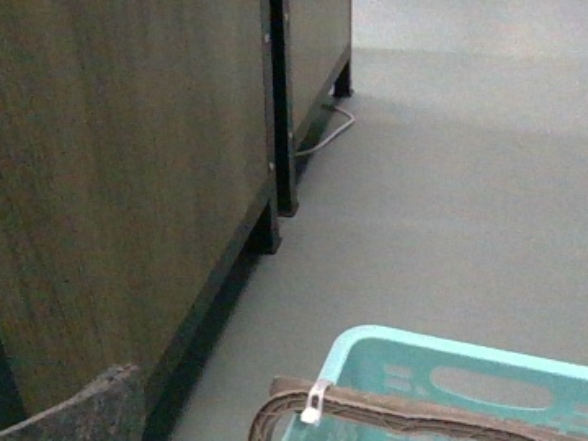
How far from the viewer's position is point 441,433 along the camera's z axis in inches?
14.09

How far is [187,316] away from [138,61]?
0.299 m

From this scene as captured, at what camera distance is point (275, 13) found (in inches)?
39.75

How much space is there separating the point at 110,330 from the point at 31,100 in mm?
217

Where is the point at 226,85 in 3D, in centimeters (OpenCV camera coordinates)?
(-8.4, -16.8, 83.1)

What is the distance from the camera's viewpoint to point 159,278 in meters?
0.664

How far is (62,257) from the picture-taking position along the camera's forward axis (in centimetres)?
48.4

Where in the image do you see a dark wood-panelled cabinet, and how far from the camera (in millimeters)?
(62, 123), 475 millimeters

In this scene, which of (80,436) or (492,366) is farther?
(492,366)

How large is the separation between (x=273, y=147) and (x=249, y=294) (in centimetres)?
24.6

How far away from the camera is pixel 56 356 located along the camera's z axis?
0.484 m

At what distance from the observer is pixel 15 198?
42.5 cm

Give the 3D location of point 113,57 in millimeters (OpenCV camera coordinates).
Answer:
(-145, -131, 543)

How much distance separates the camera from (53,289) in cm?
47.6

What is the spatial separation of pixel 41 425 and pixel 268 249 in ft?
3.271

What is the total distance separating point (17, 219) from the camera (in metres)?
0.428

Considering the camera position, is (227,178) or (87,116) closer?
(87,116)

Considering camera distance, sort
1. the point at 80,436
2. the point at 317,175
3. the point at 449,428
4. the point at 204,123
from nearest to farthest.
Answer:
the point at 80,436 < the point at 449,428 < the point at 204,123 < the point at 317,175
